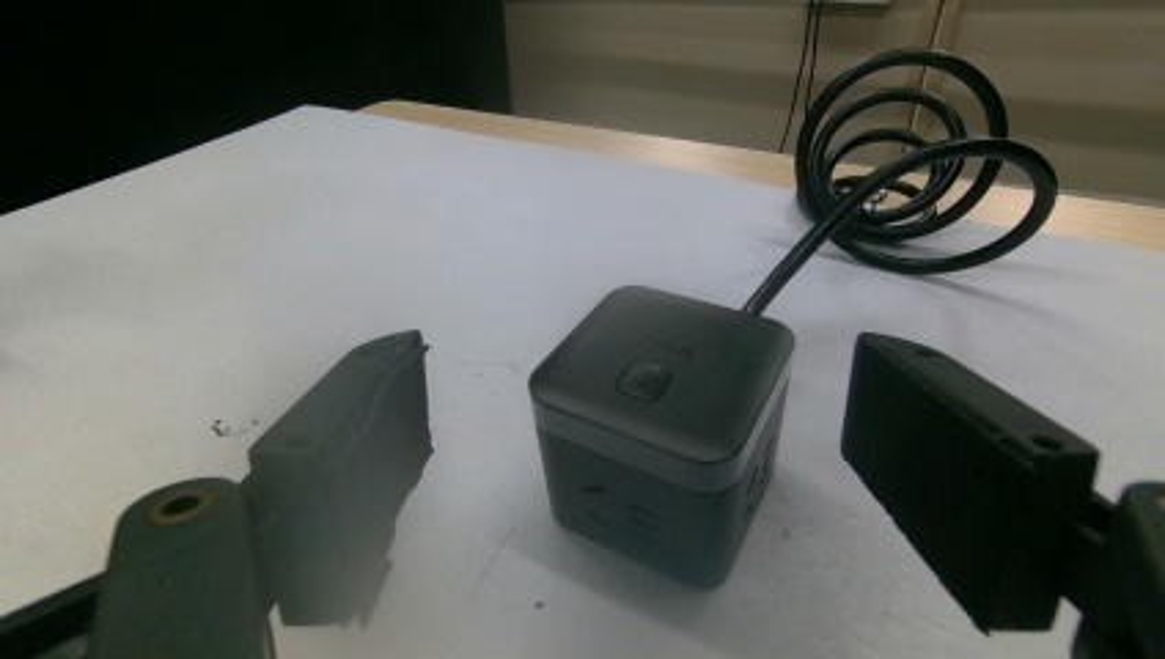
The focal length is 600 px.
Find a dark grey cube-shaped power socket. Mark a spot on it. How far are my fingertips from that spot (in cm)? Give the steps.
Where the fingertips would meet: pixel (628, 363), depth ≈ 11.2 cm
Dark grey cube-shaped power socket: pixel (660, 383), depth ≈ 15.5 cm
Ahead = object depth - fingertip depth = 15.5 - 11.2 = 4.3 cm
Right of the fingertips ≈ 1.2 cm
Down from the fingertips ≈ 0.7 cm
Distance = √(ahead² + right² + down²) = √(4.3² + 1.2² + 0.7²) = 4.5 cm
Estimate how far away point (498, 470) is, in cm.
21.0
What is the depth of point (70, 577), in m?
0.189
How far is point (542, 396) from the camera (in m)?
0.156
